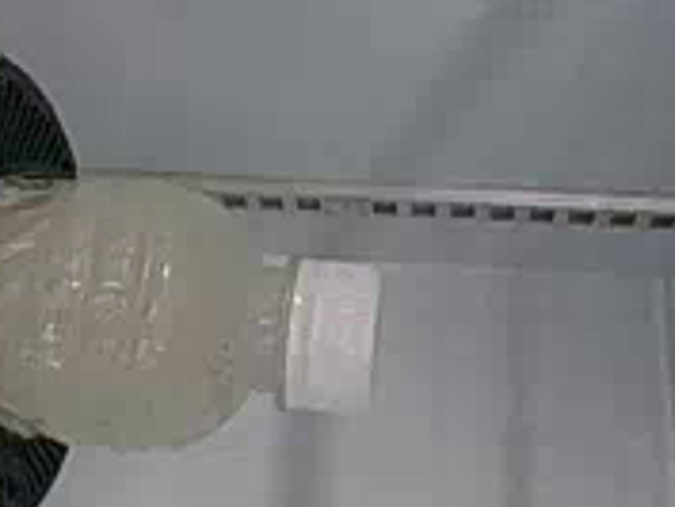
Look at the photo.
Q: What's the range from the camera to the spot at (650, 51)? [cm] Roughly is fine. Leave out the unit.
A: 23
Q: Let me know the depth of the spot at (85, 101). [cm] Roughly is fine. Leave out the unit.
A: 28
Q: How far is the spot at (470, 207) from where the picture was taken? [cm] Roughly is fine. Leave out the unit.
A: 30
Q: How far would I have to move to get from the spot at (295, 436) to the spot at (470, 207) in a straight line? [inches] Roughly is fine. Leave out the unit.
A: 4
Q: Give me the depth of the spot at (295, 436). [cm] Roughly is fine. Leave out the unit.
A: 30
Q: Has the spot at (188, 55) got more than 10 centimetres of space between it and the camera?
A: Yes.
